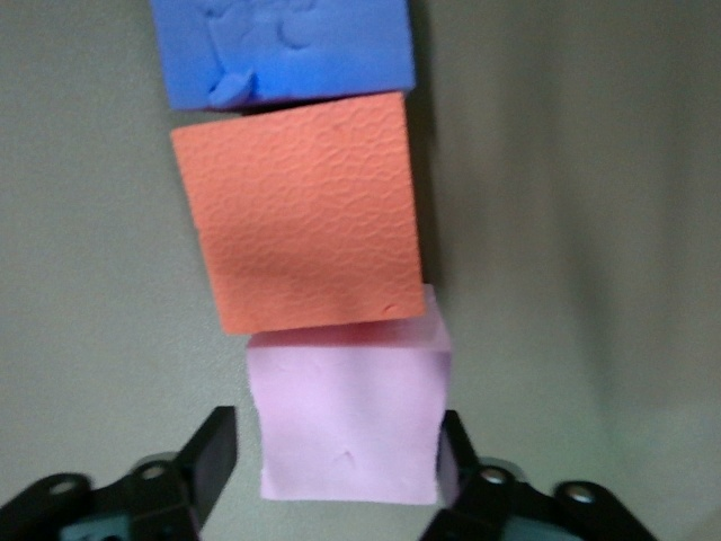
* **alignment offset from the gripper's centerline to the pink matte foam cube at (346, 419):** right by 0.005 meters; up by 0.020 meters
